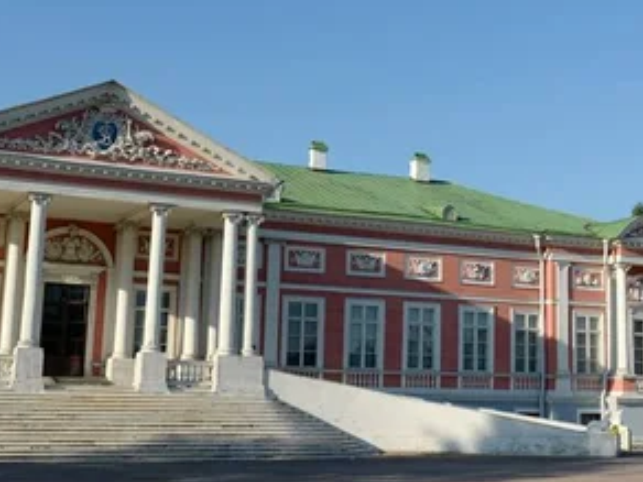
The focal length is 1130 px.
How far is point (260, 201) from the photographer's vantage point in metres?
30.8

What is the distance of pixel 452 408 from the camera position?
95.2 feet

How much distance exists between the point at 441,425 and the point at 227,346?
232 inches

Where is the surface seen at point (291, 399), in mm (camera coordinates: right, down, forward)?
(-743, 4111, 29816)

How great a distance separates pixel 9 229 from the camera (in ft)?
103

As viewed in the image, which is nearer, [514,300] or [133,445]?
[133,445]

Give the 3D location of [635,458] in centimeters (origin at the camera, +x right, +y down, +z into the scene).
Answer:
(800, 558, 2840)

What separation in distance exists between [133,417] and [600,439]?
1163cm

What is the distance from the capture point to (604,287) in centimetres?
3774

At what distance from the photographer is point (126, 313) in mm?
31696

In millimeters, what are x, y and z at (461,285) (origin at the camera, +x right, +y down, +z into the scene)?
(4545, 1441, 36572)

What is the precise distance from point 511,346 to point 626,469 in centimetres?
1303

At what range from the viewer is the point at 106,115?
2956 cm

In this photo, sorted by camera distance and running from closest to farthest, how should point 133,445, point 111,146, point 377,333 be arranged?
point 133,445 < point 111,146 < point 377,333

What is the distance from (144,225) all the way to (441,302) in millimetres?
9888

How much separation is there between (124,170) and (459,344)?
42.0 feet

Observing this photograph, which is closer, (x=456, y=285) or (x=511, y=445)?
(x=511, y=445)

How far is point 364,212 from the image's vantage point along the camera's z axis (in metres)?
35.3

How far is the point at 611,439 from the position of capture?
28.9 m

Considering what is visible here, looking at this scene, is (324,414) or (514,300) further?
(514,300)

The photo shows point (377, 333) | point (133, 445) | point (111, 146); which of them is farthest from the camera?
point (377, 333)

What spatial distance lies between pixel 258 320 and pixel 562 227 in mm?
11617

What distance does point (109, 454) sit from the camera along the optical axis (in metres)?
24.4
